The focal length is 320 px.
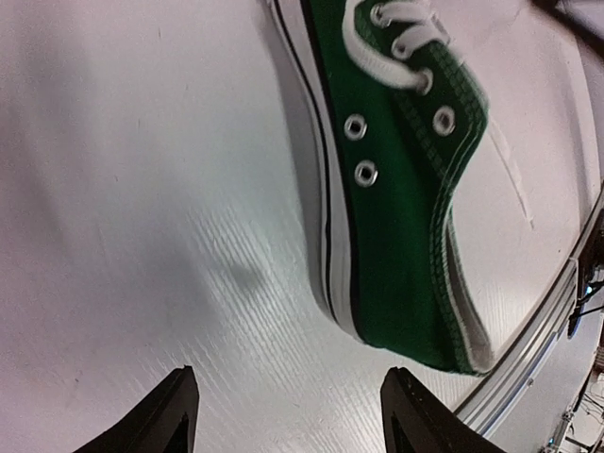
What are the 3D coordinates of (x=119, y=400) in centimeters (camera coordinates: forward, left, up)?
(11.8, 8.1, -8.3)

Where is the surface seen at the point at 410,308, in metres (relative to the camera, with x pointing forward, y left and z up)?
(0.120, -0.046, -0.035)

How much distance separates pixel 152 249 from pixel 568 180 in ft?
1.53

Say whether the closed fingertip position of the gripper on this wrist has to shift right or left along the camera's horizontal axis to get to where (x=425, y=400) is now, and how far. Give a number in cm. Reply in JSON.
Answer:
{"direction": "right", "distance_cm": 3.3}

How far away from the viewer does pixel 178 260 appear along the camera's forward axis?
0.418 feet

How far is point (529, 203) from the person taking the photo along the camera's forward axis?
25.6 centimetres

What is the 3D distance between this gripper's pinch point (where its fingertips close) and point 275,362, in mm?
61

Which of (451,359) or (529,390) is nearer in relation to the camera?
(451,359)

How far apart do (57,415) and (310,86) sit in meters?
0.19

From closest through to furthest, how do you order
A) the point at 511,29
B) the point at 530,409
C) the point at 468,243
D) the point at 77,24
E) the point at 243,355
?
1. the point at 77,24
2. the point at 243,355
3. the point at 468,243
4. the point at 511,29
5. the point at 530,409

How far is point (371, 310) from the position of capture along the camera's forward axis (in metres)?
0.13

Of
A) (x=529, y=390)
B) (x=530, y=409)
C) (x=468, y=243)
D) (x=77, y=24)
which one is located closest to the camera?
(x=77, y=24)

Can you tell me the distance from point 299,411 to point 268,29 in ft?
0.66

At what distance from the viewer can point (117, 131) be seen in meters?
0.11

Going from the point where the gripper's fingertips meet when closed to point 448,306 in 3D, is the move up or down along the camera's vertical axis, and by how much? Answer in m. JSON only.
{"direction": "up", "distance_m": 0.019}

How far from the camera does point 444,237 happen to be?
0.11 m

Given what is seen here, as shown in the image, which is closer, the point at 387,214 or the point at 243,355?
the point at 387,214

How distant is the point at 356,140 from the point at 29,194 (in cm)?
13.1

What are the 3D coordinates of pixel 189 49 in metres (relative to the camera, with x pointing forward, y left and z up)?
(0.120, 0.045, 0.074)

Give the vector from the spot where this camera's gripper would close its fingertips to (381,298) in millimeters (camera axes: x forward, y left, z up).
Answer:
(33, -36, 20)

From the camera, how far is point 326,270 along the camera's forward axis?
15.1cm

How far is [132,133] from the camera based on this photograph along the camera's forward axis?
114mm

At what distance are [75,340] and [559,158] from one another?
474mm

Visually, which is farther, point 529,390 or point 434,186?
point 529,390

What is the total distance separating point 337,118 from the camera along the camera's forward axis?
0.389ft

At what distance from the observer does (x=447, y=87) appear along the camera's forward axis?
100mm

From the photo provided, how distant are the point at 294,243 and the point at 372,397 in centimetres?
12.1
